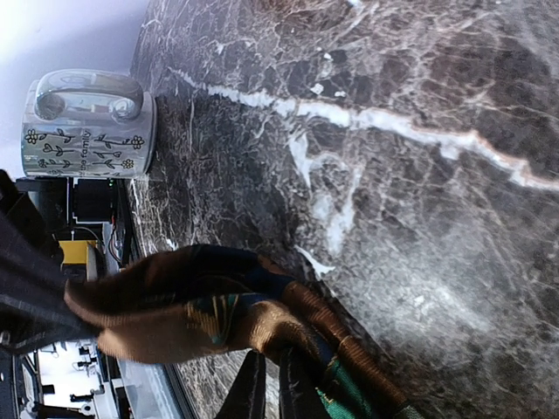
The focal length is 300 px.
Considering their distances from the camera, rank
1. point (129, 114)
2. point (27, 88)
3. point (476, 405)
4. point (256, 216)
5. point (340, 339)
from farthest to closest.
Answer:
point (27, 88) → point (129, 114) → point (256, 216) → point (340, 339) → point (476, 405)

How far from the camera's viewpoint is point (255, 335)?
3.49 inches

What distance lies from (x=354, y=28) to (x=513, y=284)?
0.082 meters

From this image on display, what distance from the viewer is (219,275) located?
0.101 meters

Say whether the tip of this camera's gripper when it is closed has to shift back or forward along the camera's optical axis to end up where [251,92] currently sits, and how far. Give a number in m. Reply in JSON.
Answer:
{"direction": "forward", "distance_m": 0.030}

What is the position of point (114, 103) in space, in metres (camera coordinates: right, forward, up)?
(-0.125, 0.207, 0.085)

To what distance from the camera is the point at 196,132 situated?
0.172 metres

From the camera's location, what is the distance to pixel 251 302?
8.7 centimetres

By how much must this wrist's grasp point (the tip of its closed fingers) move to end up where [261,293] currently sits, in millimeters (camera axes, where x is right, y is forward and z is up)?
(-4, 4, 24)

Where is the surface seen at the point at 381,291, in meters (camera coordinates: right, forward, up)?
(0.029, 0.073, -0.021)

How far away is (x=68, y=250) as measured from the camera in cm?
62.8

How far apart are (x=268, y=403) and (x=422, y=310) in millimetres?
86

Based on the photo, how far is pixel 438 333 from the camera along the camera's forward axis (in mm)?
59

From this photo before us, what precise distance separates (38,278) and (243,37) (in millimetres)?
138

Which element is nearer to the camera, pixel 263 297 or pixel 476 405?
pixel 476 405

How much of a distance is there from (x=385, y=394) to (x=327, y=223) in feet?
0.174

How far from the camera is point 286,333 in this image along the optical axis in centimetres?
8.4

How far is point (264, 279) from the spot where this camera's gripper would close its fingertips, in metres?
0.029

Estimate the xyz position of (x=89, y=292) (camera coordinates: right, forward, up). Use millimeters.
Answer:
(-60, 83, -27)

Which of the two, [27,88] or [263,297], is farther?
[27,88]

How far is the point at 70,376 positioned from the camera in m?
2.166

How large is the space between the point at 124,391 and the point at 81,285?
690 mm

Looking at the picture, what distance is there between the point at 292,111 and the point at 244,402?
0.092 meters

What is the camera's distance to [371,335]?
0.245 feet

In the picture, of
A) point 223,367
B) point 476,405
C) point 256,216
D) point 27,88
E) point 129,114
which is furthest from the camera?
point 27,88

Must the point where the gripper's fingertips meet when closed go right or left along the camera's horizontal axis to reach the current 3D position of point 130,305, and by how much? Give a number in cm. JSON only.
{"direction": "left", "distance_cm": 4.8}

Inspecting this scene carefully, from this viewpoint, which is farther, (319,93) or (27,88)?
(27,88)
